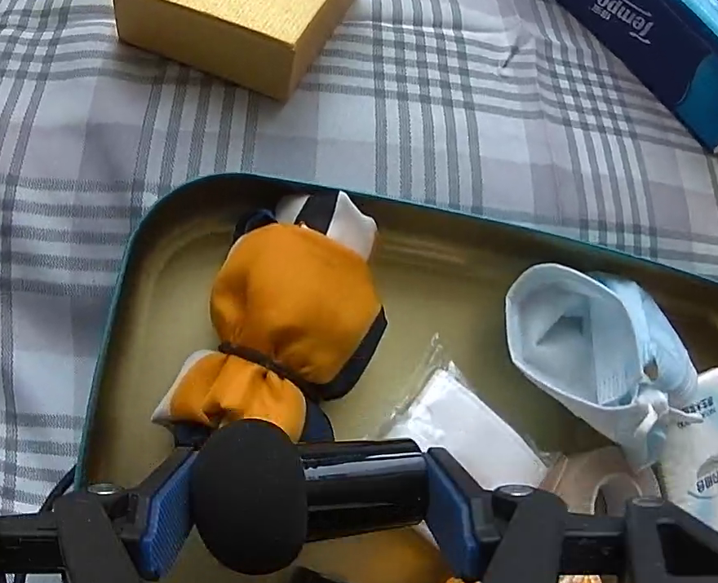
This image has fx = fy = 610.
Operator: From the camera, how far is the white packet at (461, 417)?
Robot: 20.6 cm.
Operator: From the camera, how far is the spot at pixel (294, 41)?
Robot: 22.1 cm.
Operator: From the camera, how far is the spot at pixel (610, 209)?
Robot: 27.3 cm.
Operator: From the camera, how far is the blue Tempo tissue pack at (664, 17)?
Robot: 27.4 cm.
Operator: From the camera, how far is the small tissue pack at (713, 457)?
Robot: 22.6 cm.
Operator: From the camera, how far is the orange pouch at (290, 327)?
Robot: 18.4 cm.
